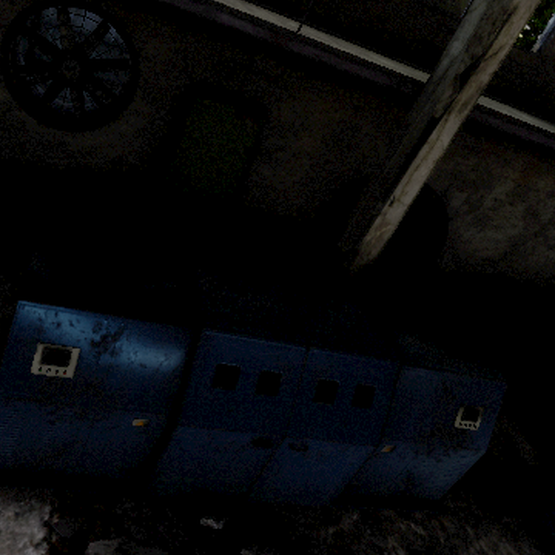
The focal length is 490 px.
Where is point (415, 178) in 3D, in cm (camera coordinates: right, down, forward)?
(180, -137, 678)

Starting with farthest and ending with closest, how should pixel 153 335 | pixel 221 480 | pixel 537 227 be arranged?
1. pixel 537 227
2. pixel 221 480
3. pixel 153 335

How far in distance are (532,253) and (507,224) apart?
1.36 metres

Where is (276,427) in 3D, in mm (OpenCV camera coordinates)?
(-52, 1332, 4824)

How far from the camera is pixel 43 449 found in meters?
4.34

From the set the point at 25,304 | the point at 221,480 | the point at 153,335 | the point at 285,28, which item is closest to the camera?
the point at 25,304

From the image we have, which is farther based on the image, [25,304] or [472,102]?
[472,102]

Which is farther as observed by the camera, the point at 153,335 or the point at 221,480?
the point at 221,480

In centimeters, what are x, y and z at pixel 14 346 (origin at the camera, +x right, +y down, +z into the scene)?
(-207, 53, 376)

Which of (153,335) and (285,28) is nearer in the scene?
(153,335)

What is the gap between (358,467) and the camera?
5528mm

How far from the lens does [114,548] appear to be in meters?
4.48

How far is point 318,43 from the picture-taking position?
5739mm

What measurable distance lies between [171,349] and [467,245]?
961cm

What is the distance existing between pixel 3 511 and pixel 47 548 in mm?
477

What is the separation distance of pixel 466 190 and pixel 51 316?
9.59 m

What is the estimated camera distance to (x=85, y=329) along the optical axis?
3.95 m

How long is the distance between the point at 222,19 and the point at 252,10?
72cm

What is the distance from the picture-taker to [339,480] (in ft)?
18.4

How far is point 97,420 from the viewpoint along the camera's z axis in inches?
168

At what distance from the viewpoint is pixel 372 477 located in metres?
5.92

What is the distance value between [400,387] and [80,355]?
3174 millimetres

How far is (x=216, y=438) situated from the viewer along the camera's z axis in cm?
466
